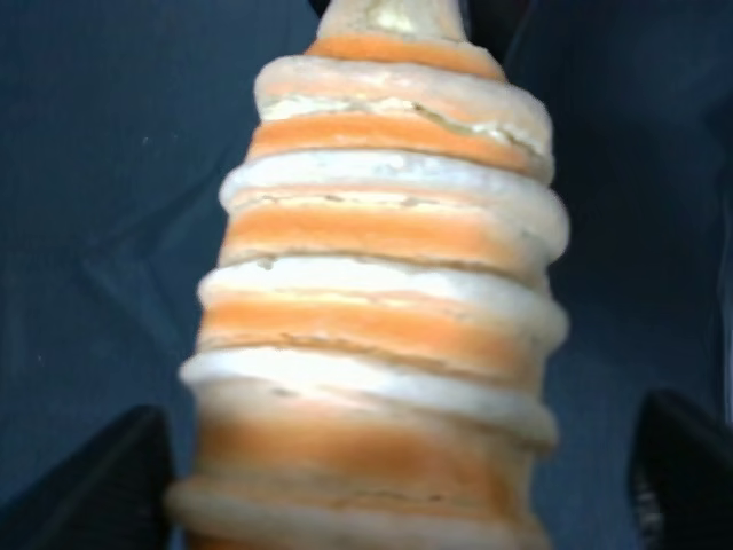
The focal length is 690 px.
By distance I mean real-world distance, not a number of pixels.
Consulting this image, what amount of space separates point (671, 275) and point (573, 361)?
0.182 feet

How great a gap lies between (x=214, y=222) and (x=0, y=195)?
11.1 cm

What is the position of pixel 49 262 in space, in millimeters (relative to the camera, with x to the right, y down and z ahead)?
(-154, -8, 335)

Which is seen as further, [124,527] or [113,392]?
[113,392]

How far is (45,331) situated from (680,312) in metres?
0.285

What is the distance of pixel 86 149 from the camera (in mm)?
344

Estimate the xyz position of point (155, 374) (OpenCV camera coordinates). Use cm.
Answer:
(-9.9, 4.3, 31.8)

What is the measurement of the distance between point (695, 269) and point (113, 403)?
0.861ft

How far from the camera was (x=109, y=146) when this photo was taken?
0.343m

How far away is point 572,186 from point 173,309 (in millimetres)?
190

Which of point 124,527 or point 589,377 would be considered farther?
point 589,377

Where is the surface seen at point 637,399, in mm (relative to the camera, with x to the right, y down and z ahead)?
(111, 51, 294)

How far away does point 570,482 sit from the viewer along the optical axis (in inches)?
11.60

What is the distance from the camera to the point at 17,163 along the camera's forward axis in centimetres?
34.8

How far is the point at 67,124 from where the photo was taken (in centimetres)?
34.8

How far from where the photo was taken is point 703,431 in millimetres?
110

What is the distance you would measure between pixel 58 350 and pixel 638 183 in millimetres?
273

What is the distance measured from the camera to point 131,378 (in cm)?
31.9

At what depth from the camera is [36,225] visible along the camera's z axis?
1.114 ft

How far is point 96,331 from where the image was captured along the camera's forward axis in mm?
326
